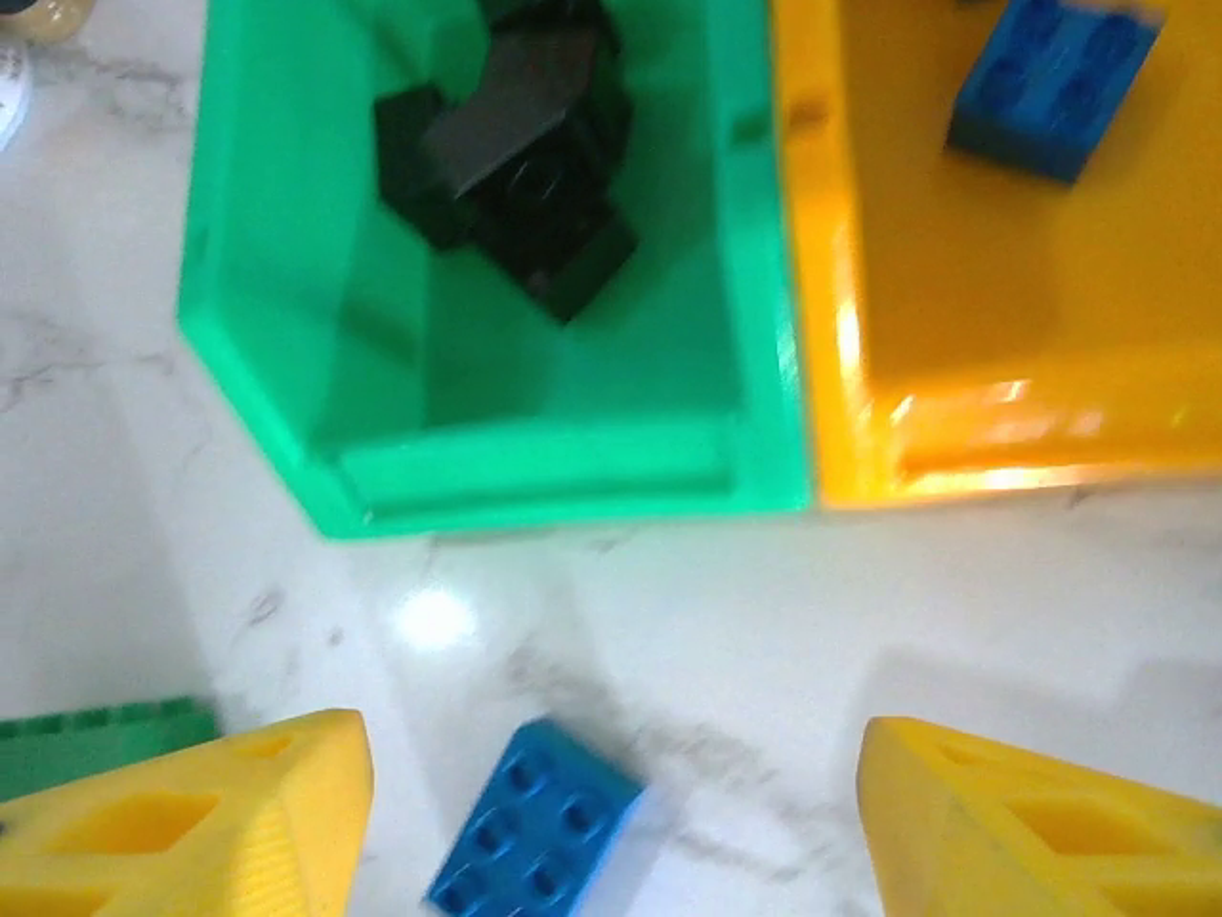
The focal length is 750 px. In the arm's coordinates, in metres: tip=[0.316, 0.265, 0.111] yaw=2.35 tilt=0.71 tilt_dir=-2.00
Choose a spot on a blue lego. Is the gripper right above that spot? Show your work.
Blue lego: pixel (1051, 81)
Where the gripper would land: (733, 699)
Error right in the picture ≈ 0.078 m
Error up in the picture ≈ 0.135 m
Picture right, in the arm's axes = (cos(yaw), sin(yaw)) = (cos(2.35), sin(2.35)) = (-0.703, 0.711)
Picture up, in the arm's axes = (-sin(yaw), cos(yaw)) = (-0.711, -0.703)
Move = error right × picture right + error up × picture up = 0.078 × (-0.703, 0.711) + 0.135 × (-0.711, -0.703) = (-0.151, -0.039) m
Goal = tip + move = (0.316, 0.265) + (-0.151, -0.039) = (0.165, 0.226) m
Length of the move = √((-0.151)² + (-0.039)²) = 0.156 m
Lined up (within 0.02 m)? 0.156 ≥ 0.02, so no
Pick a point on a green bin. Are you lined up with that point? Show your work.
Green bin: pixel (413, 396)
Where the gripper would land: (733, 699)
Error right in the picture ≈ -0.086 m
Error up in the picture ≈ 0.081 m
Picture right, in the arm's axes = (cos(yaw), sin(yaw)) = (cos(2.35), sin(2.35)) = (-0.703, 0.711)
Picture up, in the arm's axes = (-sin(yaw), cos(yaw)) = (-0.711, -0.703)
Move = error right × picture right + error up × picture up = -0.086 × (-0.703, 0.711) + 0.081 × (-0.711, -0.703) = (0.003, -0.118) m
Goal = tip + move = (0.316, 0.265) + (0.003, -0.118) = (0.319, 0.147) m
Length of the move = √(0.003² + (-0.118)²) = 0.118 m
Lined up (within 0.02 m)? 0.118 ≥ 0.02, so no
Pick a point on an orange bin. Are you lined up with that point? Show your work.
Orange bin: pixel (1012, 333)
Where the gripper would land: (733, 699)
Error right in the picture ≈ 0.069 m
Error up in the picture ≈ 0.084 m
Picture right, in the arm's axes = (cos(yaw), sin(yaw)) = (cos(2.35), sin(2.35)) = (-0.703, 0.711)
Picture up, in the arm's axes = (-sin(yaw), cos(yaw)) = (-0.711, -0.703)
Move = error right × picture right + error up × picture up = 0.069 × (-0.703, 0.711) + 0.084 × (-0.711, -0.703) = (-0.108, -0.010) m
Goal = tip + move = (0.316, 0.265) + (-0.108, -0.010) = (0.208, 0.255) m
Length of the move = √((-0.108)² + (-0.010)²) = 0.108 m
Lined up (within 0.02 m)? 0.108 ≥ 0.02, so no
